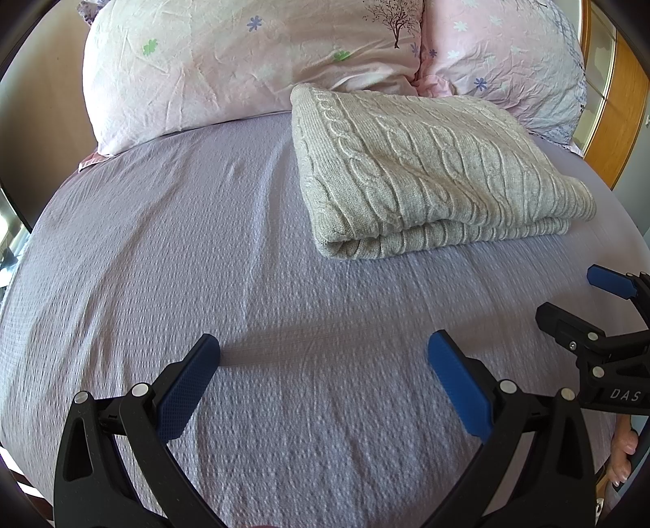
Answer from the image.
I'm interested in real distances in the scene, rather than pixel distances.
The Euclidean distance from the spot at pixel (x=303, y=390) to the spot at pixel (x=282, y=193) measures sixteen centimetres.
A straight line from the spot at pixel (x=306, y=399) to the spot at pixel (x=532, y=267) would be twenty-one centimetres long.
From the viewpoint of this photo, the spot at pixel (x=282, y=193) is twenty centimetres away.
